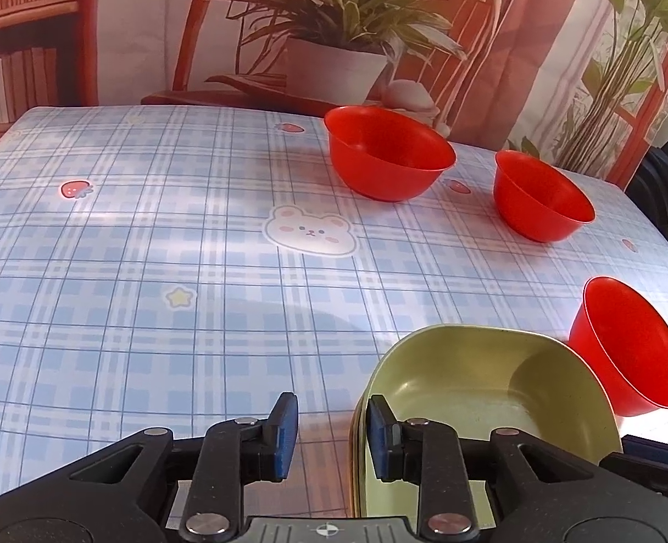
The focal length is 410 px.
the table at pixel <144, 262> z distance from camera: 0.24 metres.
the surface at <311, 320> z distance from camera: 0.24 metres.
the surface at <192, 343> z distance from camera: 0.21 metres.
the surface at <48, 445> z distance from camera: 0.15 metres.
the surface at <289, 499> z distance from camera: 0.16 metres.
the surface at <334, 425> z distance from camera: 0.20 metres.
